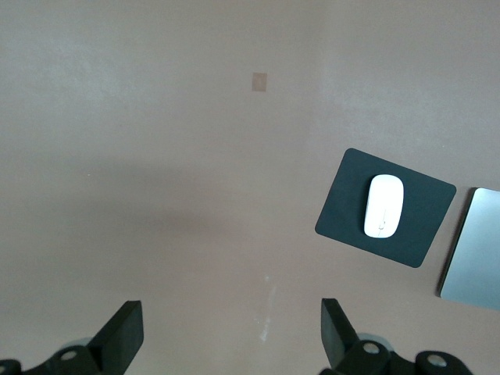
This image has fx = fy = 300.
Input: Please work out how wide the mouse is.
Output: That'd be about 5.7 centimetres.
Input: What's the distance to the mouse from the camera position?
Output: The depth is 50.6 centimetres.
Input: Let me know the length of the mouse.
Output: Roughly 10.9 centimetres at its longest.
